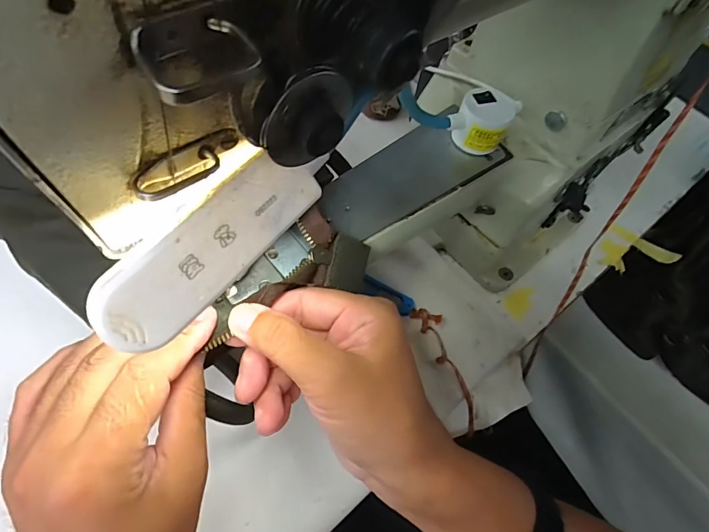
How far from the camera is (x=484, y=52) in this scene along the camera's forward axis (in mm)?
317

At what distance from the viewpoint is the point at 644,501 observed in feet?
2.069

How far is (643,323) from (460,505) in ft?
1.643

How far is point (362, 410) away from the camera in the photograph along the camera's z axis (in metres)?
0.195

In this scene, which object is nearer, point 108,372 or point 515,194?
point 108,372

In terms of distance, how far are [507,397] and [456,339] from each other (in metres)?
0.079

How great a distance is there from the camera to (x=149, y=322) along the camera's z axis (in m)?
0.114

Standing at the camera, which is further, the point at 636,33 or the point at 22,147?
the point at 636,33

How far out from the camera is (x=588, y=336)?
2.000ft

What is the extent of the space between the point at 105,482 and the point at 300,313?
0.112 meters

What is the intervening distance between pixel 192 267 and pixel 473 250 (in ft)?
1.096

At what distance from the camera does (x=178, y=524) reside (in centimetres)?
18.7

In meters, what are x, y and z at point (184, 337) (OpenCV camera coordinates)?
(-0.081, 0.034, 0.198)

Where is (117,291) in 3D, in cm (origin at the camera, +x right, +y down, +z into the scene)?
(-6.1, 0.7, 10.8)

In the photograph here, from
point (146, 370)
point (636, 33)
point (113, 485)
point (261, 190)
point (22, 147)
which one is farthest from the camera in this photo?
point (636, 33)

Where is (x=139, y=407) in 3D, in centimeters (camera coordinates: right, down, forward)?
(-8.7, 5.8, 16.9)

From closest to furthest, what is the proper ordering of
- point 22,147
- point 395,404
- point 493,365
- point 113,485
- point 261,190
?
point 22,147, point 261,190, point 113,485, point 395,404, point 493,365

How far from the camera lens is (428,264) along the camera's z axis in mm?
402

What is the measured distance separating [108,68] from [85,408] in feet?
0.479

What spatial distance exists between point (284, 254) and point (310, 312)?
0.042 metres

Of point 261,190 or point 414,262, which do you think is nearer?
point 261,190

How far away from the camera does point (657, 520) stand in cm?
62.4

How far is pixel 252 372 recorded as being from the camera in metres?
0.213
